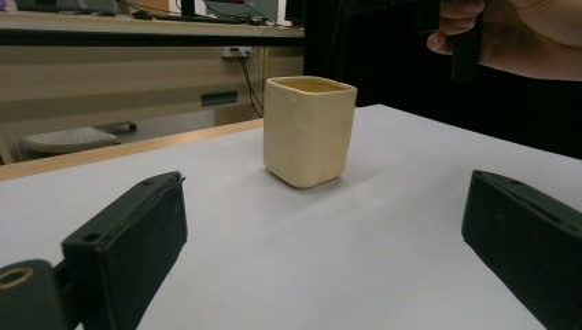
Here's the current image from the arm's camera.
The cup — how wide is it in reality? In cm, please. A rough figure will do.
10 cm
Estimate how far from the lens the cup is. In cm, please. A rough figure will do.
30 cm
